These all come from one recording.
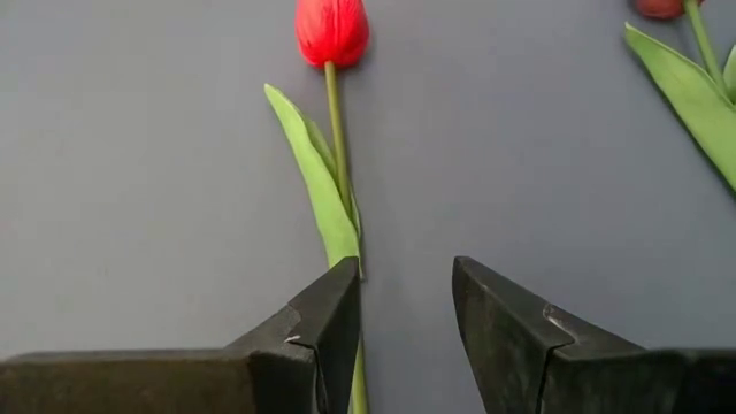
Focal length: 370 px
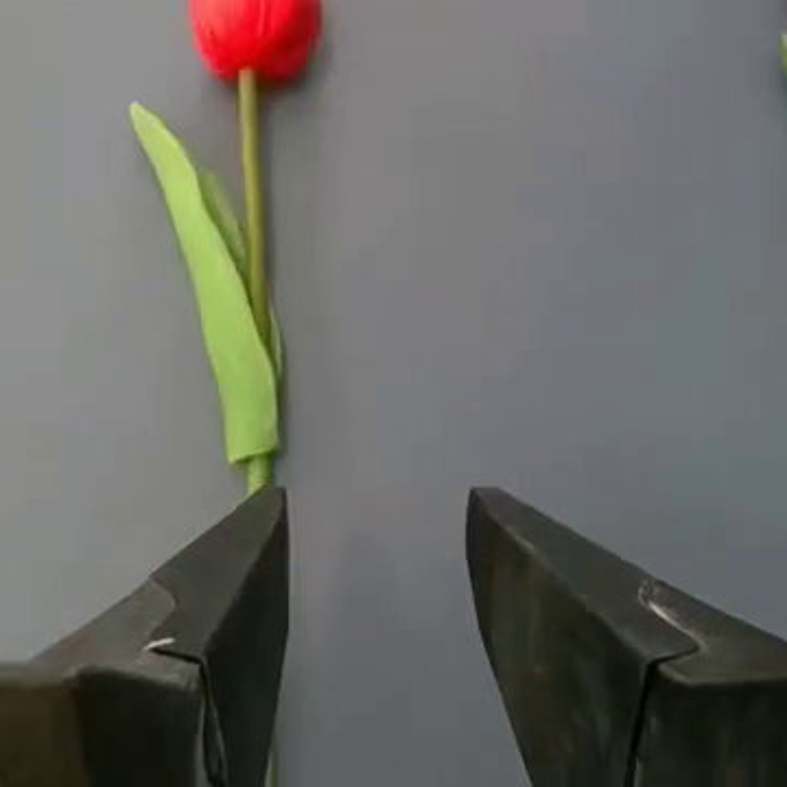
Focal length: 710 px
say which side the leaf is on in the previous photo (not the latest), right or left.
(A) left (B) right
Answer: (B) right
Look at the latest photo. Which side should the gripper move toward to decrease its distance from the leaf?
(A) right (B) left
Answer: (B) left
